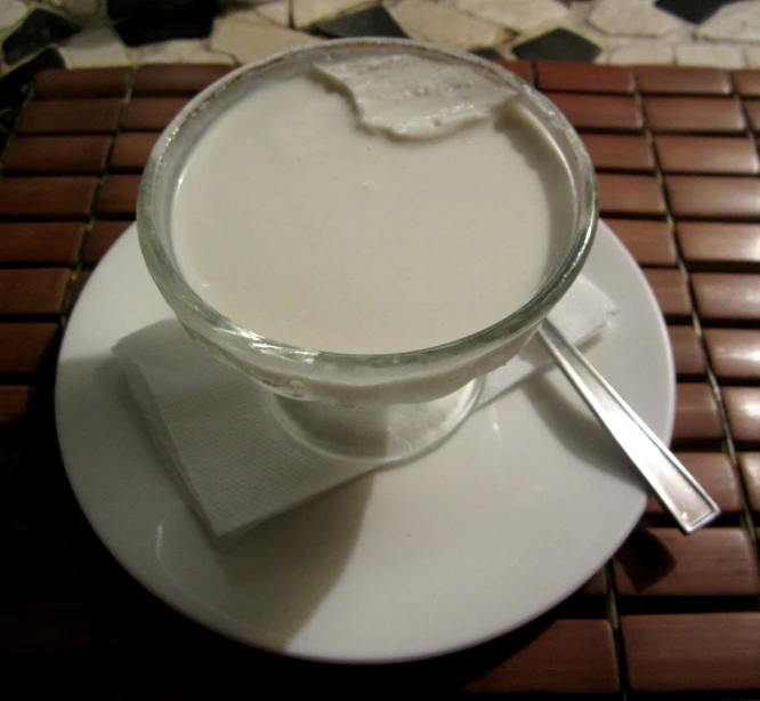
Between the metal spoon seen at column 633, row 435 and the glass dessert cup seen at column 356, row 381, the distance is 3.1 inches.
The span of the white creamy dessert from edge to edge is 3.7 inches.
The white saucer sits 9.5 inches from the camera.
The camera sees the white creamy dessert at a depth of 9.3 inches.
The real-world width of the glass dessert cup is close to 3.7 inches.
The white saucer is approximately 5.2 inches in width.
